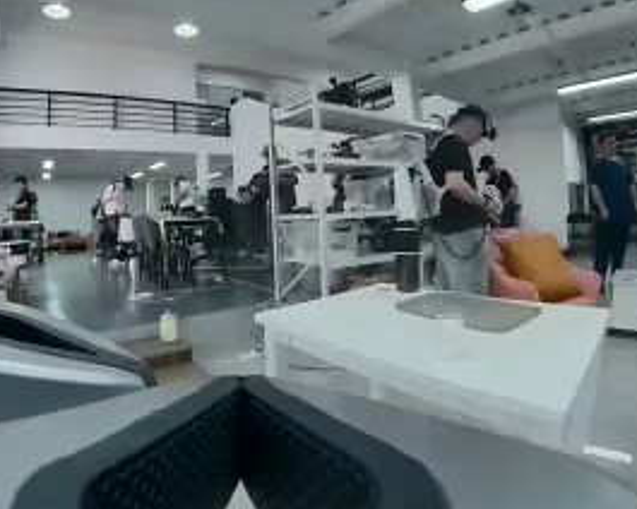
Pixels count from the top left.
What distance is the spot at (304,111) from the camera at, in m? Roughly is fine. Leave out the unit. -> 2.8
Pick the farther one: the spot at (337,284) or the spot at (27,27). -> spot at (27,27)
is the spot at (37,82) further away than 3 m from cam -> Yes.
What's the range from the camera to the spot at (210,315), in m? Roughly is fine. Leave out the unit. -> 2.8
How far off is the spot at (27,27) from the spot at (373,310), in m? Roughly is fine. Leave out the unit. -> 8.7
